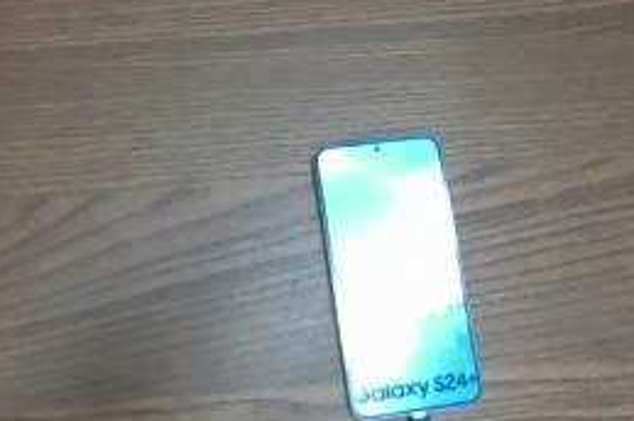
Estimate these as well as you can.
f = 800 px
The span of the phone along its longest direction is 15.6 centimeters.
